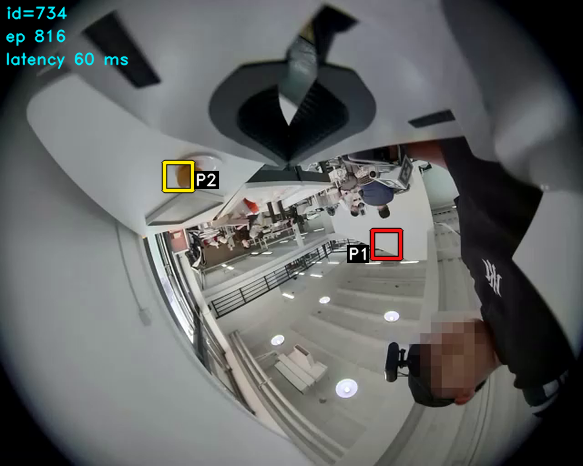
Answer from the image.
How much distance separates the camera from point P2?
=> 0.30 meters
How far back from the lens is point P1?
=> 4.06 meters
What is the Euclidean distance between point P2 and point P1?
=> 5.21 meters
